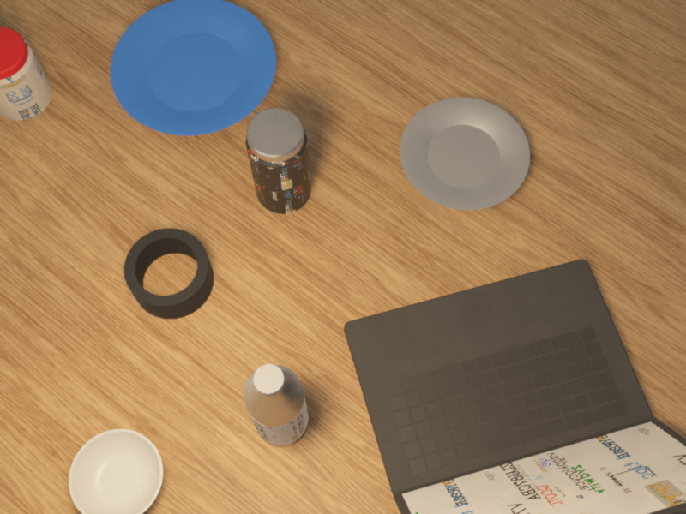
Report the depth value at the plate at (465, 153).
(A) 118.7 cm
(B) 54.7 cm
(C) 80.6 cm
(A)
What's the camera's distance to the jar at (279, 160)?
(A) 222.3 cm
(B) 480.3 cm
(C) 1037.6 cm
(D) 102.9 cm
(D)
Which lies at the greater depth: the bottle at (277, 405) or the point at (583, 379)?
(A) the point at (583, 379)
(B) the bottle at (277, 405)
(A)
